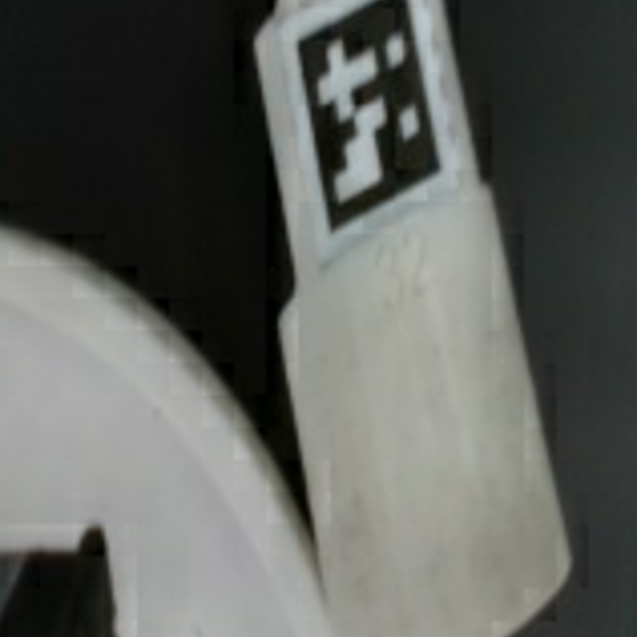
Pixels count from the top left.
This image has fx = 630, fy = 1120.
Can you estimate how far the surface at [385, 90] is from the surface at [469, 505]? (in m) 0.041
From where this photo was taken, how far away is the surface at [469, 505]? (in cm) 9.9
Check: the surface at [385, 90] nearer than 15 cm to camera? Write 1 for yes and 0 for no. 1
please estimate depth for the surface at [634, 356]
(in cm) 14.6
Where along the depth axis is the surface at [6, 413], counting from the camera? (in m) 0.135
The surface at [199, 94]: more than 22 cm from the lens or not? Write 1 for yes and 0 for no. 0
